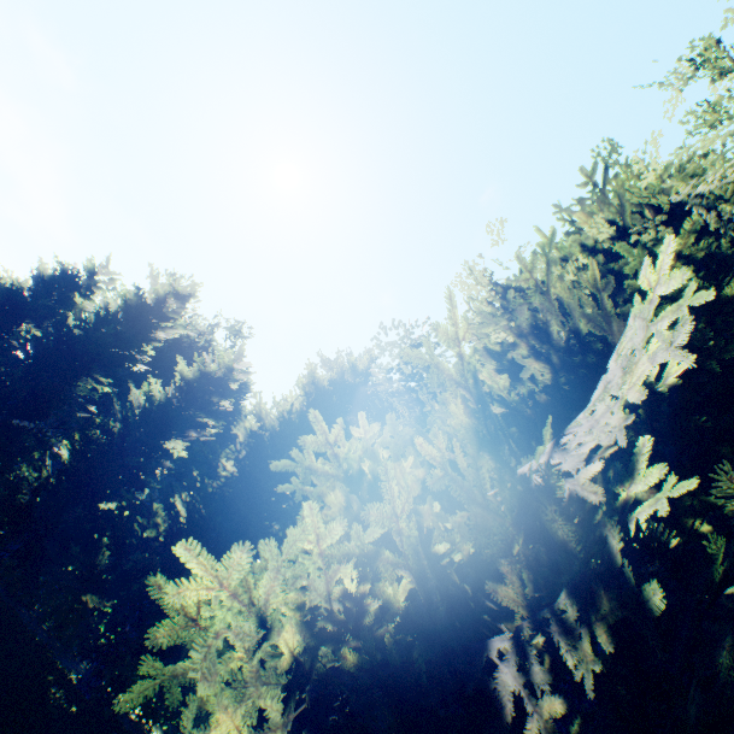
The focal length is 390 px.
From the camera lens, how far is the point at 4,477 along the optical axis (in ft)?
39.9

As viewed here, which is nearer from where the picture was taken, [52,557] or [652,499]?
[652,499]

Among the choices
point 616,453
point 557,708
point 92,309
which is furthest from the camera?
point 92,309

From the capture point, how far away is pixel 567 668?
3.62 m

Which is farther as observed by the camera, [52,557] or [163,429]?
[163,429]

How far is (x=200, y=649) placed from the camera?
319cm

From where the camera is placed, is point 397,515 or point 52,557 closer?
point 397,515

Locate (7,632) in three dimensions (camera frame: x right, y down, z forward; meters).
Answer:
(-10.21, 7.54, 10.93)

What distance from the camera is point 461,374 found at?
19.1 ft

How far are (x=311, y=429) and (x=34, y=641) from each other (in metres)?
10.7

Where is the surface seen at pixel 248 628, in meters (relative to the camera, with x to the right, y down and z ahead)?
(-1.07, 2.37, 3.50)

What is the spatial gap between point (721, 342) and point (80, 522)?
56.2 ft

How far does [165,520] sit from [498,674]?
15.0 meters

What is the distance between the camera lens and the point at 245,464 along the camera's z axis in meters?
15.8

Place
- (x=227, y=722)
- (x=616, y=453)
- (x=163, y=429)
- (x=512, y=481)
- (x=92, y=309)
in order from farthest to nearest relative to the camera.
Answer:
(x=92, y=309) → (x=163, y=429) → (x=616, y=453) → (x=512, y=481) → (x=227, y=722)

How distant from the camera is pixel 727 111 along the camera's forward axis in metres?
8.98

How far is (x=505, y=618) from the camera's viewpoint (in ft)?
18.2

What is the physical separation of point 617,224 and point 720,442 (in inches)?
394

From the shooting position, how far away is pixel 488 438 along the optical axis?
572cm

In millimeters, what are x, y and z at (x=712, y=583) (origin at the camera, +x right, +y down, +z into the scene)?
(2163, 1357, 2451)

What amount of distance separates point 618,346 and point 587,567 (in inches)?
97.9

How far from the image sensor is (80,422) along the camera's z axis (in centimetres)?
1506

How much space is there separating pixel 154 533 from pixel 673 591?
15324mm
